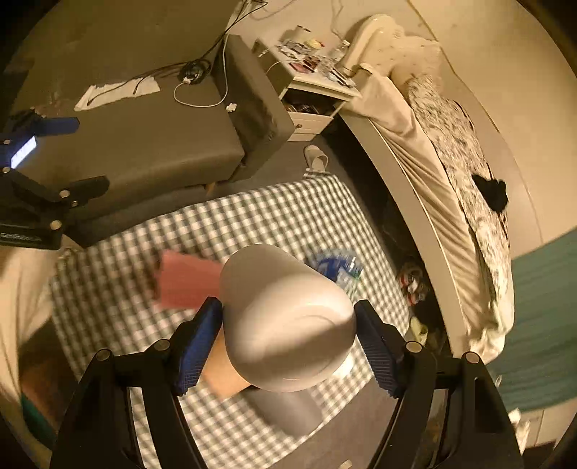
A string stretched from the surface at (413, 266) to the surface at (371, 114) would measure 94.2 cm.
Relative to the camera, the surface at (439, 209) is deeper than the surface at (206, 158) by 34.7 cm.
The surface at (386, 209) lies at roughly 142.3 cm from the camera.
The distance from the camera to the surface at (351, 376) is 31.9 cm.
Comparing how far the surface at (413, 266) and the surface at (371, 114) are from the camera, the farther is the surface at (413, 266).
